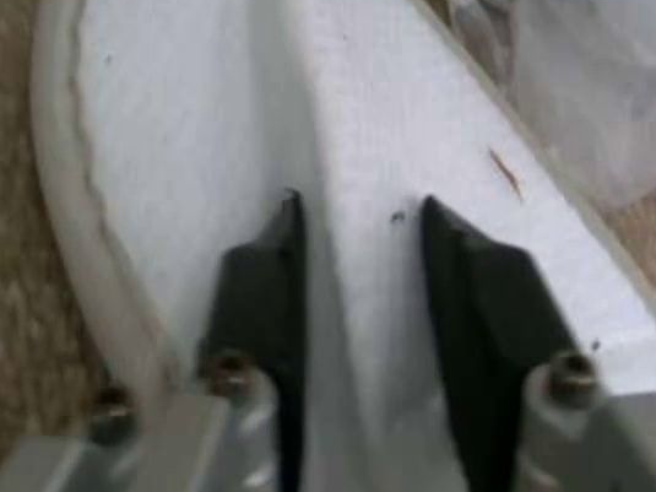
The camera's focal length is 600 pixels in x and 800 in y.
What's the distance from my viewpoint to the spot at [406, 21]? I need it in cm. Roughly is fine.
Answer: 16 cm
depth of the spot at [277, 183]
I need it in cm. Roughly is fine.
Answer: 14 cm
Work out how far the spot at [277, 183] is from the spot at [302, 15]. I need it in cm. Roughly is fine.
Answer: 3 cm
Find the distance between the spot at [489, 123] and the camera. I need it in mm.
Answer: 161 mm
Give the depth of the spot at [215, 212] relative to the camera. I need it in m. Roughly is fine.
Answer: 0.14 m
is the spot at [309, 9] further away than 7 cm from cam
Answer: yes
